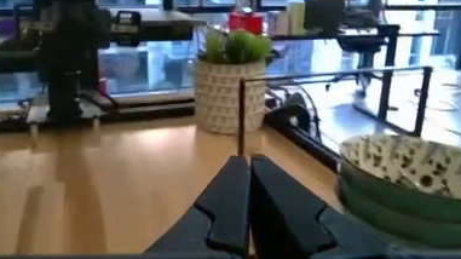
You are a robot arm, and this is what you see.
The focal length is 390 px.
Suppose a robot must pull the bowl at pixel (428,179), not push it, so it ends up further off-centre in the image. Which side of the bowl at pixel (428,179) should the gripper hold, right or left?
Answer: Right
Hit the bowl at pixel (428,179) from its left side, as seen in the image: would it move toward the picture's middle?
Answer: No
